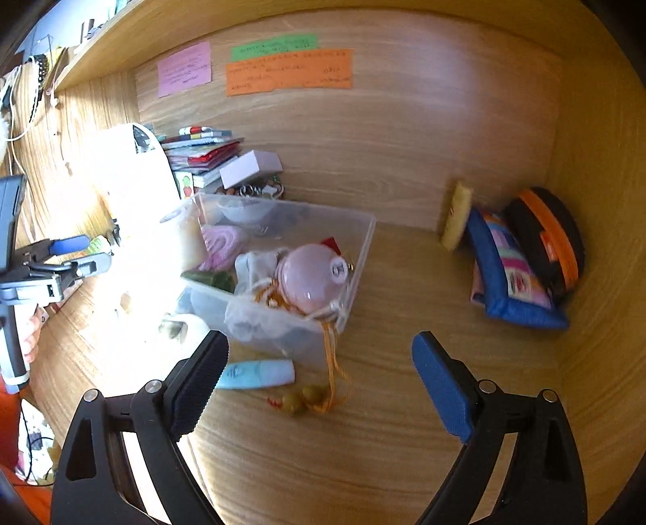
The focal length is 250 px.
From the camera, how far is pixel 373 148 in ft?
1.091

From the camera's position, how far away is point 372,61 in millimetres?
248

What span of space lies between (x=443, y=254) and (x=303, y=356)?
10.01 inches

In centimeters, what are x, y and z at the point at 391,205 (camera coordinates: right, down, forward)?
(11.5, -9.9, 38.0)

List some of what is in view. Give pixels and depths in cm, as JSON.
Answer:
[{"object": "small pale-blue plastic tube", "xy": [256, 374], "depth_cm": 19.0}]

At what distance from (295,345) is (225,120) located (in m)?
0.391

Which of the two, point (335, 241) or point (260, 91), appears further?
point (260, 91)

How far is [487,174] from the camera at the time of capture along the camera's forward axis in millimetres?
291

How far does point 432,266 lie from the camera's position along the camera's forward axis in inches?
12.35

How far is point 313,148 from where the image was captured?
0.359 metres

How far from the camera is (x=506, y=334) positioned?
221 mm

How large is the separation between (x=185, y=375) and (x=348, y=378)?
0.159 metres

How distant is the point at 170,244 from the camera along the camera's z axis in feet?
0.763

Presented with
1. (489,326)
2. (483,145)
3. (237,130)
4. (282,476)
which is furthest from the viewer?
(237,130)

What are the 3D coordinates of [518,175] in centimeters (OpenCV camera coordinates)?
(29.9, -14.0, 26.8)

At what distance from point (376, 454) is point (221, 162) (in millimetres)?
416

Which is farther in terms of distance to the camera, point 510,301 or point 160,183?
point 160,183

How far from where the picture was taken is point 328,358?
0.150 meters
